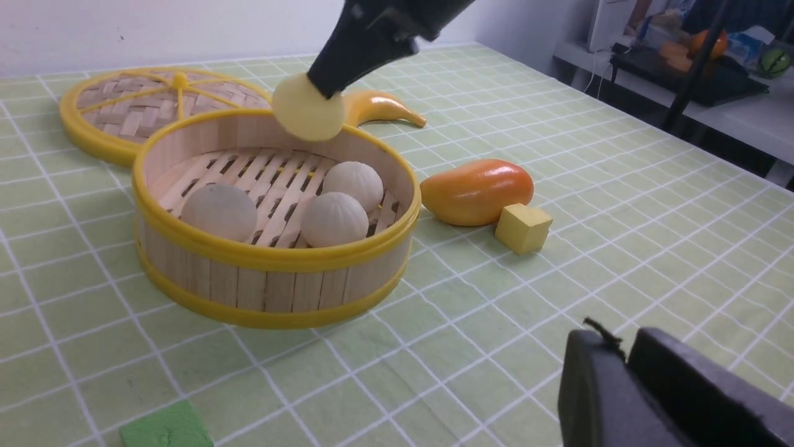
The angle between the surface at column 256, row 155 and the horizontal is 8 degrees.
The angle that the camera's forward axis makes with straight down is 57 degrees.
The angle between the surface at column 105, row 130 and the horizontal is 8 degrees.
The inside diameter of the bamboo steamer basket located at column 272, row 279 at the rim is 0.209 meters.
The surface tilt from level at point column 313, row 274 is 83 degrees.
